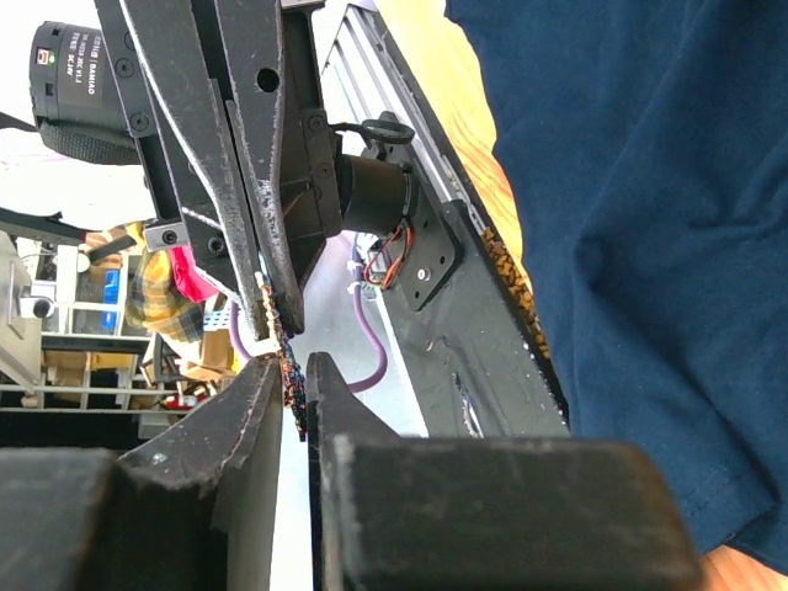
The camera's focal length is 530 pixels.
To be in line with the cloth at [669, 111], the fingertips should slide 0.157 m to the right.
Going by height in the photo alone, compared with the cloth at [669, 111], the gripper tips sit lower.
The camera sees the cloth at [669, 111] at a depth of 0.225 m.
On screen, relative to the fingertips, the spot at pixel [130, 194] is higher.
